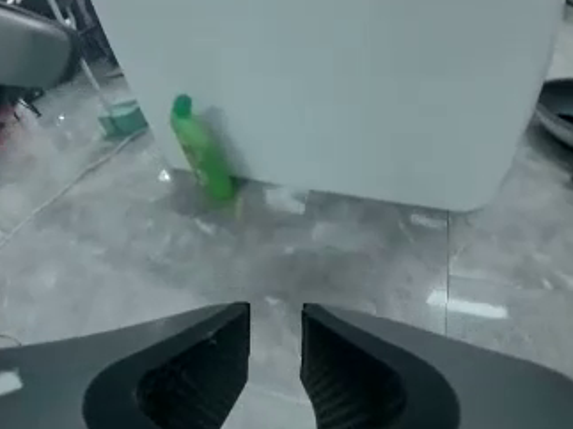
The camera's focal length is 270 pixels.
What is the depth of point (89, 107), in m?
1.212
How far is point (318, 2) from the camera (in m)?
0.297
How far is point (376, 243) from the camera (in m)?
0.421
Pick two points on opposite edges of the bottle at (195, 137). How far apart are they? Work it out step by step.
True span ≈ 22.2 cm
Edges: (176, 96), (225, 198)
Apparent span = √((225 - 176)² + (198 - 96)²) = 113 px
